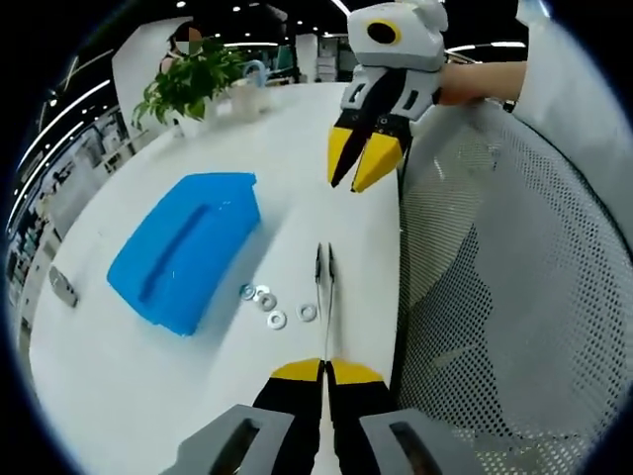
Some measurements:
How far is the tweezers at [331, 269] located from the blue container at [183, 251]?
17.3 centimeters
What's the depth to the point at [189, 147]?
43.2 centimeters
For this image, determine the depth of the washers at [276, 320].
15.8 centimeters
